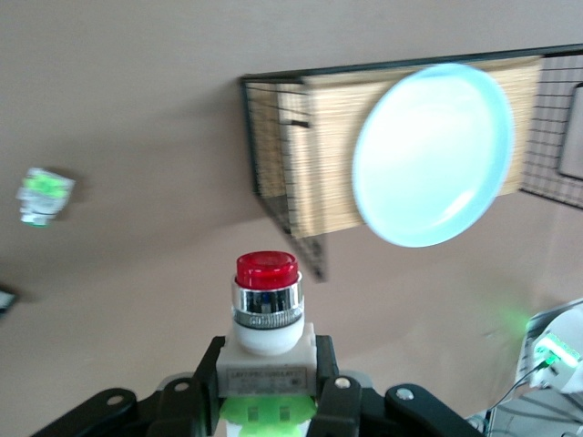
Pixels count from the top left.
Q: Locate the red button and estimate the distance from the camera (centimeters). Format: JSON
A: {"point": [267, 309], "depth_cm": 12.6}
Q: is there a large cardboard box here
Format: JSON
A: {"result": false}
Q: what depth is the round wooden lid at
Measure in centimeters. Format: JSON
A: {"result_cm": null}
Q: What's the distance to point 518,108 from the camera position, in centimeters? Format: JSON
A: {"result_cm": 38.3}
